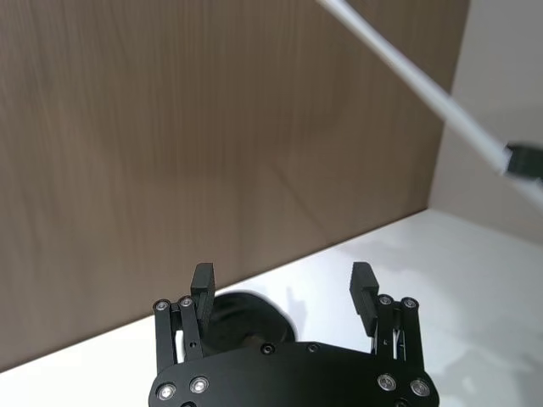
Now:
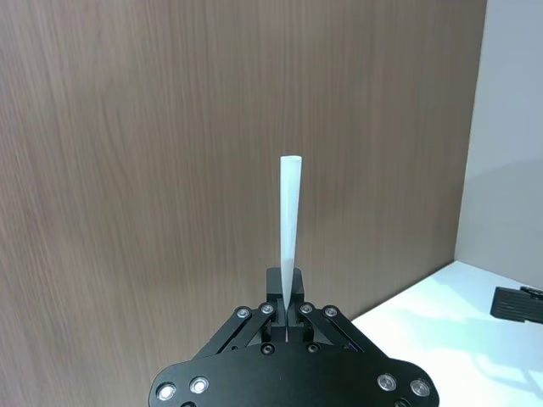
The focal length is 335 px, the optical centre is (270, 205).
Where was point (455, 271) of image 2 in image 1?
[428, 218]
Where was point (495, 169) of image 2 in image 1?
[473, 120]
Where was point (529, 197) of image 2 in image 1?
[501, 147]
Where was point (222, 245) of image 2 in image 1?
[213, 146]
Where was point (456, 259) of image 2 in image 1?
[429, 207]
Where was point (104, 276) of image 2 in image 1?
[100, 154]
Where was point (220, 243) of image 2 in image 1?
[211, 144]
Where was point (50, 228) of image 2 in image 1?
[50, 93]
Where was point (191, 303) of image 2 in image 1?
[180, 199]
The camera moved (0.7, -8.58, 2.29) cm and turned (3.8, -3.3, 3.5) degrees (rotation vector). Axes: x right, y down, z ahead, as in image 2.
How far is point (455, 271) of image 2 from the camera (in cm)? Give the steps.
Match in image 1: (428, 218)
Lens distortion: small
Corrected for the turn = (428, 218) rotated by (-3.8, 3.3, -3.5) degrees = (454, 230)
Shift in y = 230 − 271 = -41 px
Pixels from centre = 230 − 205 = 25 px
Depth = (focal length × move down − pixels from centre × move ahead) ÷ shift = (335 × (-8.58) − 25 × 2.29) ÷ (-41) = (-2874.3 − 57.25) ÷ (-41) = -2931.55 ÷ (-41) = 71.5 cm
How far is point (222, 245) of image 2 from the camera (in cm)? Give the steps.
Match in image 1: (213, 146)
Lens distortion: small
Corrected for the turn = (213, 146) rotated by (-3.8, 3.3, -3.5) degrees = (230, 172)
Shift in y = 172 − 245 = -73 px
Pixels from centre = 172 − 205 = -33 px
Depth = (focal length × move down − pixels from centre × move ahead) ÷ shift = (335 × (-8.58) − (-33) × 2.29) ÷ (-73) = (-2874.3 − (-75.57)) ÷ (-73) = -2798.73 ÷ (-73) = 38.3 cm
